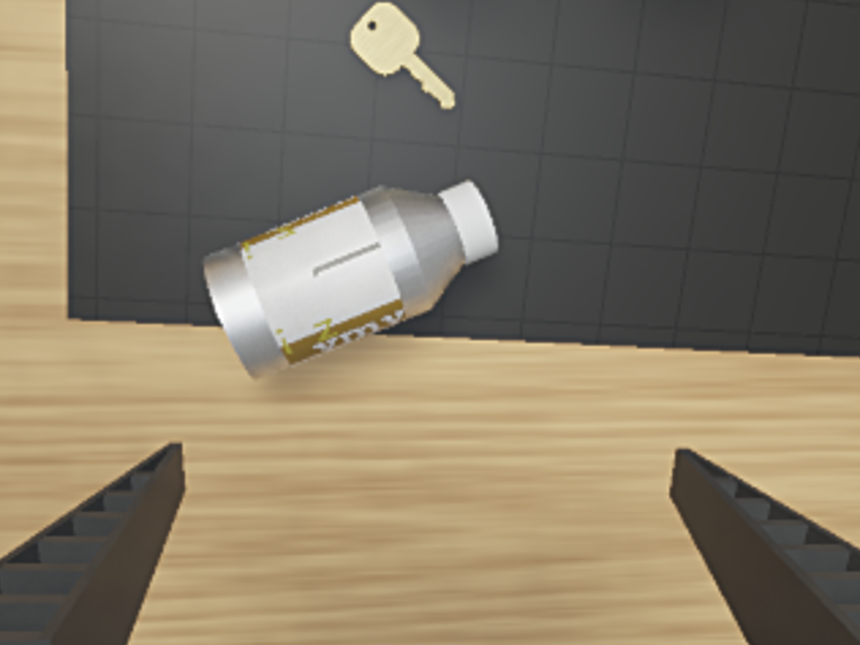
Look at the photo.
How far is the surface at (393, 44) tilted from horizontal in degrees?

0

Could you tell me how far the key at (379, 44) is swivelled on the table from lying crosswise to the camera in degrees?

43

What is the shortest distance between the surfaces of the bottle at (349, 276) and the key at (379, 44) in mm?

34

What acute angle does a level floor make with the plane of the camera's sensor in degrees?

16

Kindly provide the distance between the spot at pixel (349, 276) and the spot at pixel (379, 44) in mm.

100

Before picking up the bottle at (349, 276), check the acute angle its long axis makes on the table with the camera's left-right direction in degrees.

21

